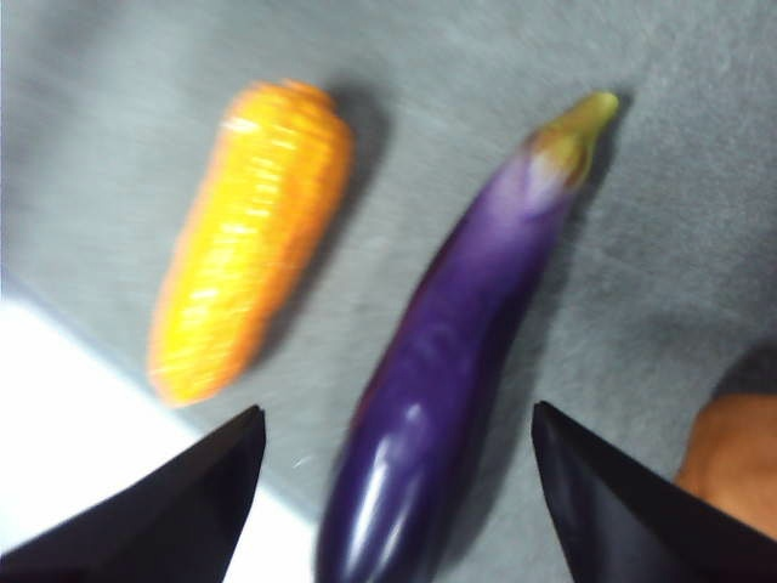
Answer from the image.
Q: Need the left-right offset of the eggplant at pixel (449, 366) wrt the fingertips. Give it in millimeters.
A: Right 15 mm
Q: Need the left-right offset of the sweet potato at pixel (735, 462) wrt the fingertips. Give it in millimeters.
A: Right 80 mm
Q: Need the left-right offset of the corn cob at pixel (249, 243) wrt the fingertips. Give it in millimeters.
A: Left 56 mm
Q: How much reach is still needed along the approach axis to get level with the eggplant at pixel (449, 366) (millimeters)?
A: 46 mm
Q: What is the vertical displacement of the sweet potato at pixel (735, 462) from the gripper axis in the gripper's frame (millimeters)?
A: Down 14 mm
Q: How far ahead of the fingertips is the corn cob at pixel (249, 243), measured along the gripper's pointing direction (millimeters)?
A: 92 mm
